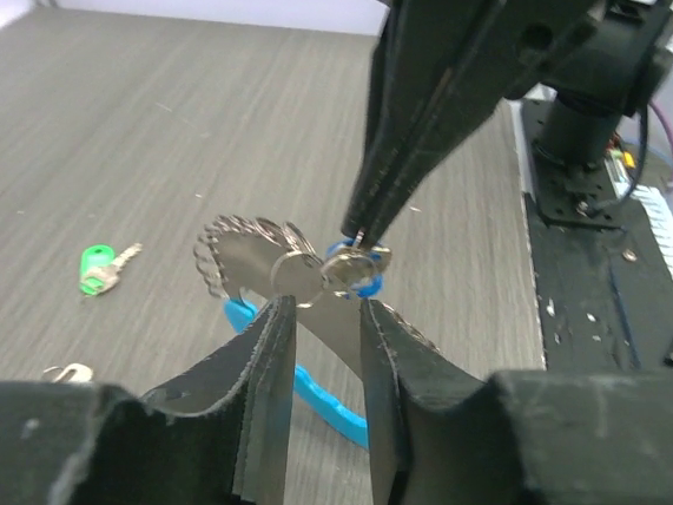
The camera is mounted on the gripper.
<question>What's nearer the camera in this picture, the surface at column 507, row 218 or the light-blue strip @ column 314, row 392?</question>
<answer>The light-blue strip @ column 314, row 392</answer>
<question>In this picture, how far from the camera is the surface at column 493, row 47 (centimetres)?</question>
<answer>Approx. 12 centimetres</answer>
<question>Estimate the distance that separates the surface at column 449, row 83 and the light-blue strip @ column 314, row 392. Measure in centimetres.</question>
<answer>Approx. 19 centimetres</answer>
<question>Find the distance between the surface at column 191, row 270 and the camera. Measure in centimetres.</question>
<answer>Approx. 36 centimetres</answer>
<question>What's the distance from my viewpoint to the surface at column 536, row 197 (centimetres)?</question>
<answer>Approx. 41 centimetres</answer>
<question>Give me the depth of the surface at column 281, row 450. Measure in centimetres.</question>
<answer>Approx. 11 centimetres</answer>
